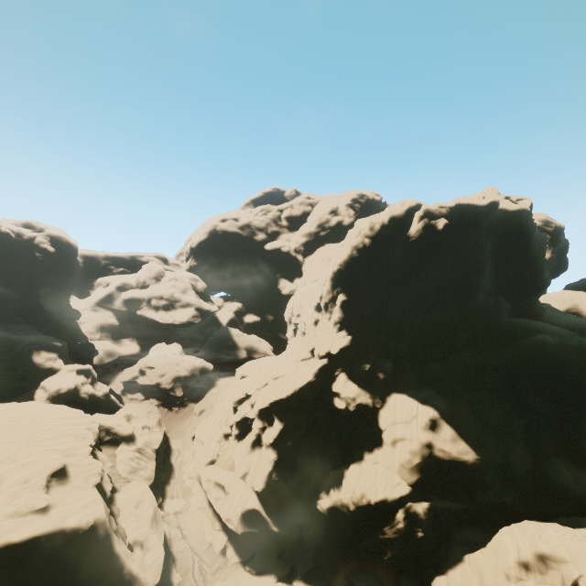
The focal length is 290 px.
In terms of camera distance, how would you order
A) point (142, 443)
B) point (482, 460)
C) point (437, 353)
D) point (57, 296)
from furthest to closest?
point (57, 296) → point (142, 443) → point (437, 353) → point (482, 460)

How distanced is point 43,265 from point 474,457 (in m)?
79.8

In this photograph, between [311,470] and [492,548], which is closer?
[492,548]

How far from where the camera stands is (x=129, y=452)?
40156 mm

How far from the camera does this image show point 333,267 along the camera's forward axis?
4075 centimetres

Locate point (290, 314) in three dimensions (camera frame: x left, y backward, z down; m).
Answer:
(0.53, -67.69, 4.97)

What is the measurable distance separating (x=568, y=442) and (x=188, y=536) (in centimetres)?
4473

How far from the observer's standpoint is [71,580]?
23.4m

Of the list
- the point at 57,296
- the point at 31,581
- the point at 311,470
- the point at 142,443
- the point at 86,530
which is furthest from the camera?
the point at 57,296

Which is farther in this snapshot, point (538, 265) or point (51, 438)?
point (538, 265)

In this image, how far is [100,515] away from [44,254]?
57471 millimetres

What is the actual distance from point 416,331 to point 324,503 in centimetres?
2443

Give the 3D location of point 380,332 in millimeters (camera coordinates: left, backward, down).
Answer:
(-12562, -42094, 5722)

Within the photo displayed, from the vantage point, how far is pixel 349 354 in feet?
130

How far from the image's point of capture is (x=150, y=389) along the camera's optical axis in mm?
62719

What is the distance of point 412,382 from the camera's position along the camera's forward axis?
3731 cm

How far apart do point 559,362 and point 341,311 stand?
26.6 meters

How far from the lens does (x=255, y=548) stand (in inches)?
1320

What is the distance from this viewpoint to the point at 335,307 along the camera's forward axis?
138ft

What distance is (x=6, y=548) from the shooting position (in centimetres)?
2202

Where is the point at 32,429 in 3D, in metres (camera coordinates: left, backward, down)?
(28.41, -31.95, 14.93)

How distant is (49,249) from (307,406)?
64713 millimetres
